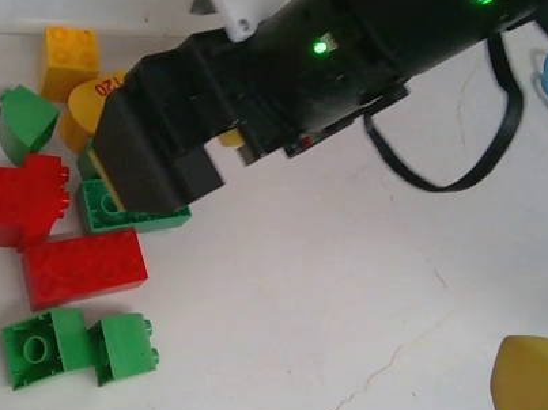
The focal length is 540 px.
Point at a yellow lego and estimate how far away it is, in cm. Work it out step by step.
Location: (86, 101)
Opposite edges: (65, 143), (104, 75)
Size in the image = √((104 − 65)² + (143 − 75)²) = 78 px
Real size ≈ 5.0 cm
Distance from the camera = focal length × real size / size in the image = 540 × 5.0 / 78 = 34.6 cm
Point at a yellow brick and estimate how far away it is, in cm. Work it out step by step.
Location: (71, 53)
Opposite edges: (41, 63), (98, 65)
Size in the image = √((98 − 41)² + (65 − 63)²) = 57 px
Real size ≈ 3.4 cm
Distance from the camera = focal length × real size / size in the image = 540 × 3.4 / 57 = 32.2 cm
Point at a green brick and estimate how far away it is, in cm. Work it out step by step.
Location: (46, 345)
Opposite edges: (7, 357), (87, 334)
Size in the image = √((87 − 7)² + (357 − 334)²) = 83 px
Real size ≈ 4.0 cm
Distance from the camera = focal length × real size / size in the image = 540 × 4.0 / 83 = 26.0 cm
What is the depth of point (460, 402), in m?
0.39
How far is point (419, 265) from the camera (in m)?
0.43
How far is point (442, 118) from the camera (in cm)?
52.8
